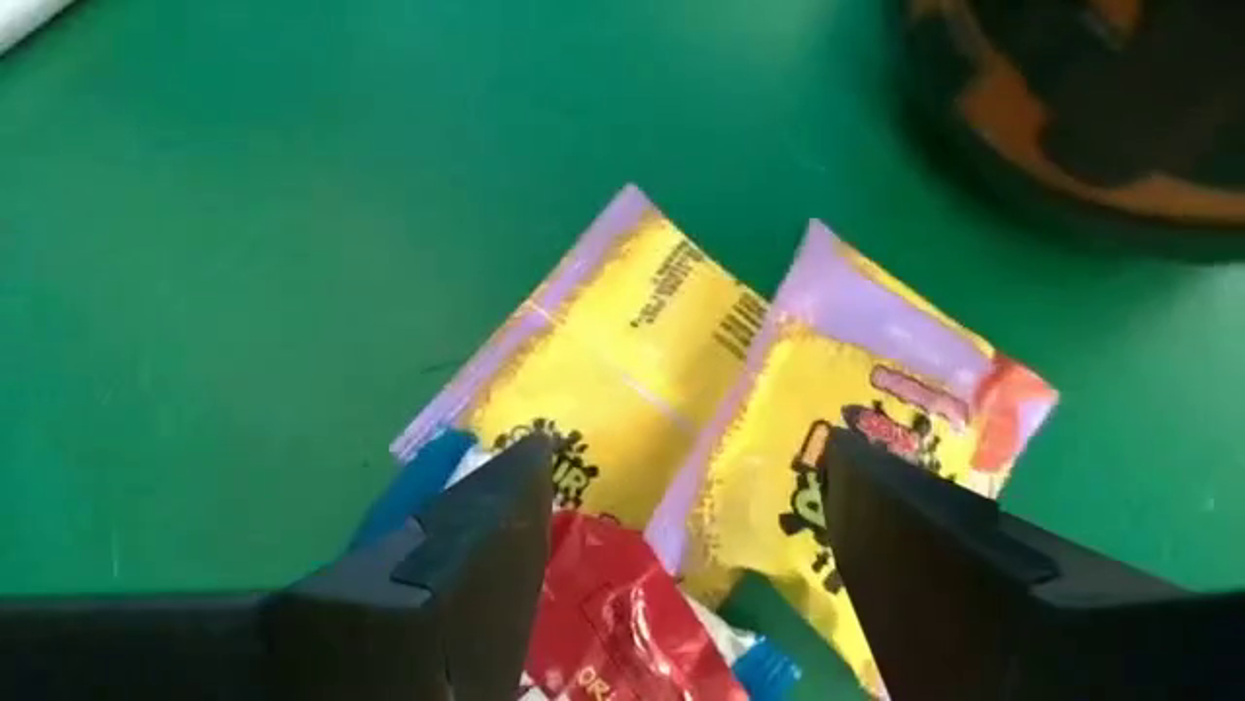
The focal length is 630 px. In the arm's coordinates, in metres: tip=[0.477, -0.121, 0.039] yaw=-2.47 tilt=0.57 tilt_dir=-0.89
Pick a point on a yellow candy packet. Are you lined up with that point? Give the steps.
Yellow candy packet: at (607, 367)
Going straight down, the gripper lands at: (683, 465)
Error right in the image ≈ -0.017 m
Error up in the image ≈ 0.021 m
Image right, in the arm's axes = (cos(yaw), sin(yaw)) = (cos(-2.47), sin(-2.47)) = (-0.783, -0.622)
Image up, in the arm's axes = (-sin(yaw), cos(yaw)) = (0.622, -0.783)
Move = error right × image right + error up × image up = -0.017 × (-0.783, -0.622) + 0.021 × (0.622, -0.783) = (0.026, -0.006) m
Target = tip + move = (0.477, -0.121) + (0.026, -0.006) = (0.503, -0.127) m
Length of the move = √(0.026² + (-0.006)²) = 0.027 m
Lined up (within 0.02 m)? 0.027 ≥ 0.02, so no
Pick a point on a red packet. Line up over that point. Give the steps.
Red packet: at (619, 649)
Going straight down, the gripper lands at: (683, 465)
Error right in the image ≈ -0.014 m
Error up in the image ≈ -0.036 m
Image right, in the arm's axes = (cos(yaw), sin(yaw)) = (cos(-2.47), sin(-2.47)) = (-0.783, -0.622)
Image up, in the arm's axes = (-sin(yaw), cos(yaw)) = (0.622, -0.783)
Move = error right × image right + error up × image up = -0.014 × (-0.783, -0.622) + (-0.036) × (0.622, -0.783) = (-0.011, 0.037) m
Target = tip + move = (0.477, -0.121) + (-0.011, 0.037) = (0.466, -0.084) m
Length of the move = √((-0.011)² + 0.037²) = 0.039 m
Lined up already (within 0.02 m)? 0.039 ≥ 0.02, so no
